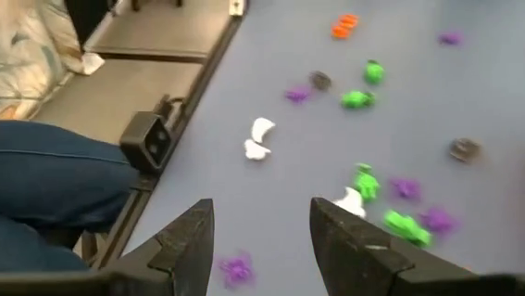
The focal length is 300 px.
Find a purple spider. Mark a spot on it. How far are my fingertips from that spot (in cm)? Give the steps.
Where the fingertips would meet: pixel (261, 217), depth ≈ 10.9 cm
Purple spider: pixel (237, 265), depth ≈ 24.8 cm
Forward = object depth - fingertip depth = 24.8 - 10.9 = 13.9 cm
Right of the fingertips ≈ -0.6 cm
Down from the fingertips ≈ 6.4 cm
Distance = √(forward² + right² + down²) = √(13.9² + (-0.6)² + 6.4²) = 15.3 cm
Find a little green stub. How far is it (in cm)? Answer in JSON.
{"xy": [375, 70], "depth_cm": 35.7}
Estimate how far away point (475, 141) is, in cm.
29.1
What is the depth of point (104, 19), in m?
2.18
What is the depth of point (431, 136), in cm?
30.2
